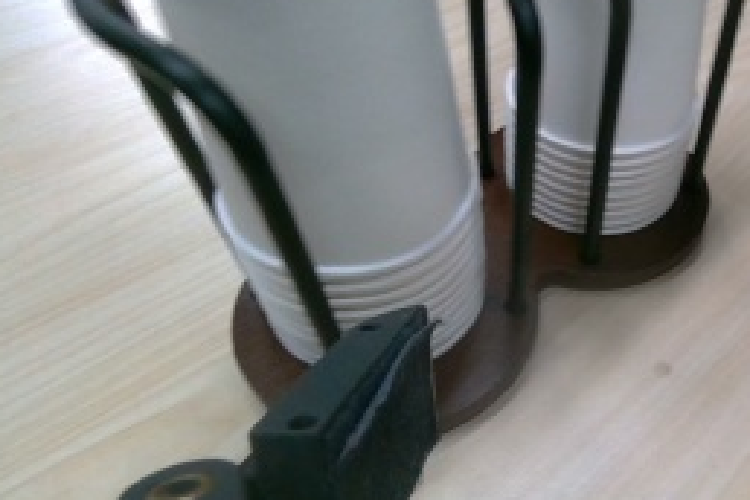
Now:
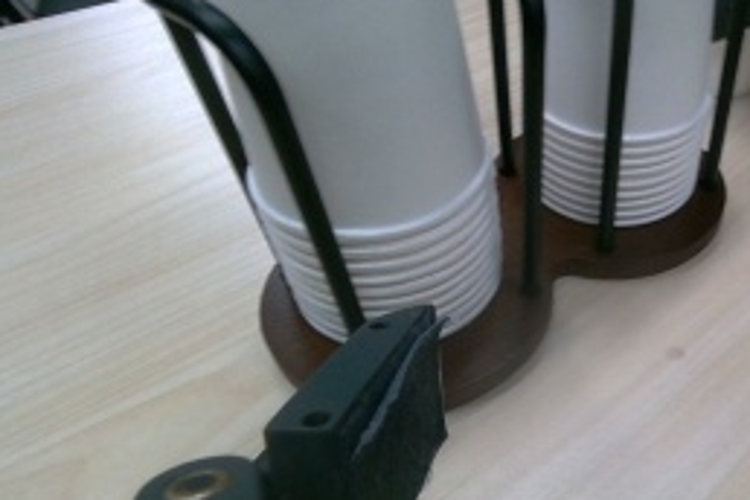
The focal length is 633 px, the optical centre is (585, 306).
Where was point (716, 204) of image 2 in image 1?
[701, 210]
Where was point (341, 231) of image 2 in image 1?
[323, 269]
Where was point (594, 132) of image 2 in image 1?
[584, 145]
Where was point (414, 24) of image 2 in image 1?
[401, 57]
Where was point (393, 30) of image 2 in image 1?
[379, 66]
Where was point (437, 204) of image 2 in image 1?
[424, 237]
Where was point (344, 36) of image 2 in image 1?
[326, 76]
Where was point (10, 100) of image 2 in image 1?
out of view
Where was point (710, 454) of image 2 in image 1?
[700, 477]
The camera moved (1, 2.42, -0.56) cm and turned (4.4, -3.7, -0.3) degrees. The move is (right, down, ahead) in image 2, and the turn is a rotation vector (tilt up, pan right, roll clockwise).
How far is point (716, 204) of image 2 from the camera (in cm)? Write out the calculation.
Same point in image 1: (701, 210)
Lens distortion: small
With the camera's turn undone = (701, 210) rotated by (-4.4, 3.7, 0.3) degrees = (743, 259)
Parallax in y = 259 − 204 = 55 px
Pixels from centre = 259 − 306 = -47 px
Depth = (focal length × move down − pixels from centre × move ahead) ÷ parallax = (633 × 2.42 − (-47) × (-0.56)) ÷ 55 = (1531.86 − 26.32) ÷ 55 = 1505.54 ÷ 55 = 27.4 cm
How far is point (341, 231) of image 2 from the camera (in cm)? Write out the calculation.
Same point in image 1: (323, 269)
Lens distortion: small
With the camera's turn undone = (323, 269) rotated by (-4.4, 3.7, 0.3) degrees = (370, 317)
Parallax in y = 317 − 231 = 86 px
Pixels from centre = 317 − 306 = 11 px
Depth = (focal length × move down − pixels from centre × move ahead) ÷ parallax = (633 × 2.42 − 11 × (-0.56)) ÷ 86 = (1531.86 − (-6.16)) ÷ 86 = 1538.02 ÷ 86 = 17.9 cm
